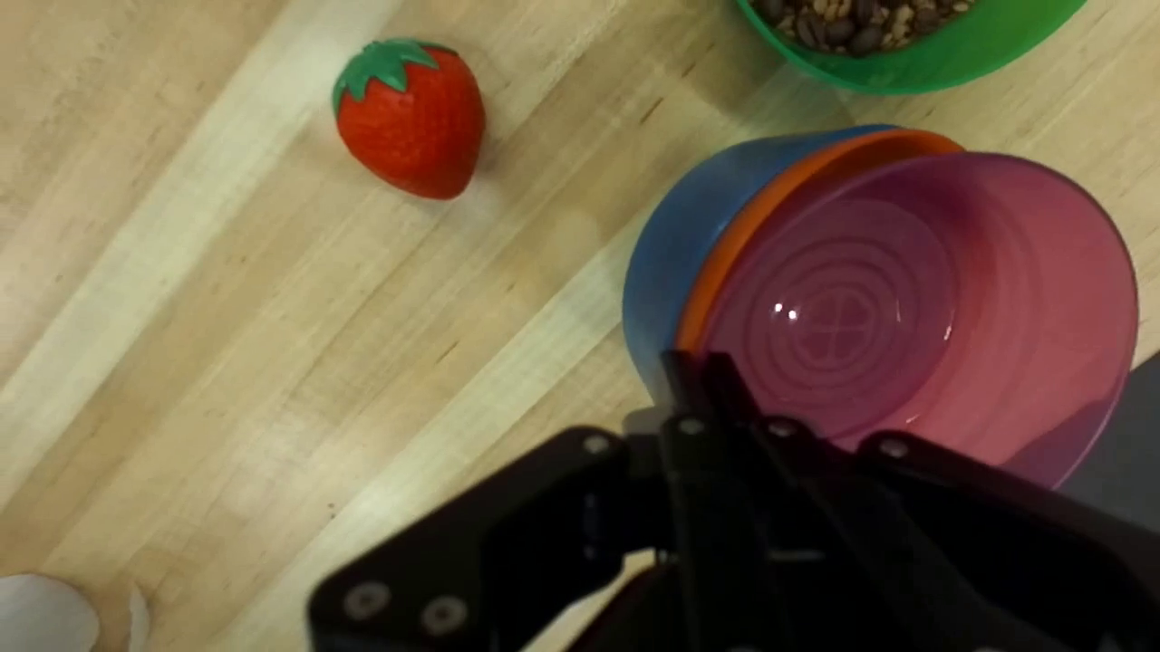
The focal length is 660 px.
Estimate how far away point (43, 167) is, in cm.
22.9
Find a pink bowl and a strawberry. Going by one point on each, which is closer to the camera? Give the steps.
Pink bowl: pixel (924, 311), depth ≈ 21.4 cm
Strawberry: pixel (409, 102), depth ≈ 18.9 cm
Depths: 18.9 < 21.4
Closer: strawberry
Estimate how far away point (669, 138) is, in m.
0.239
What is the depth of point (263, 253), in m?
0.245
